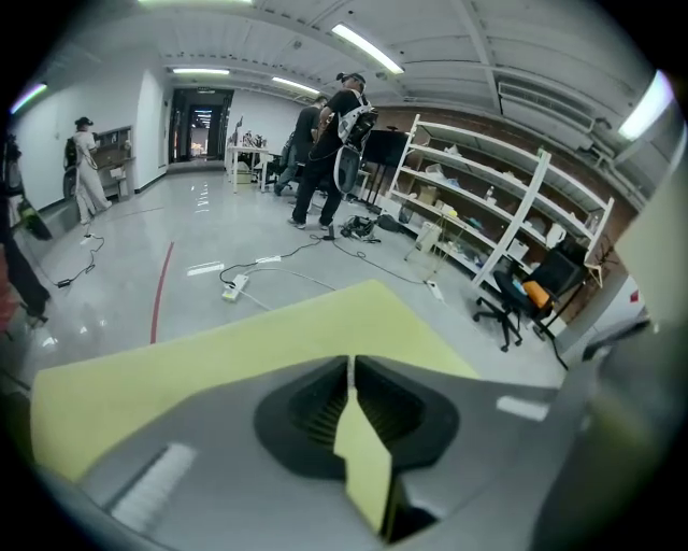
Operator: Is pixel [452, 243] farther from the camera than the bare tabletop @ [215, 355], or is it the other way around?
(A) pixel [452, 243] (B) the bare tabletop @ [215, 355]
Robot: (A) pixel [452, 243]
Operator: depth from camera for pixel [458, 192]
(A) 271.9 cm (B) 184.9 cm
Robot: (B) 184.9 cm
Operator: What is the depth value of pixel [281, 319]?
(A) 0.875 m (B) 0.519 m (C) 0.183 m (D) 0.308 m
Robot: (D) 0.308 m
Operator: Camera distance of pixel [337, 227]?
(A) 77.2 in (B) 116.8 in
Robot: (A) 77.2 in
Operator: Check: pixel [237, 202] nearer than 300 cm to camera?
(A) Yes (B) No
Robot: (A) Yes
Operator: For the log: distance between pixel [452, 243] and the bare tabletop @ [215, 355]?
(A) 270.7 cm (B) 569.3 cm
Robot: (A) 270.7 cm
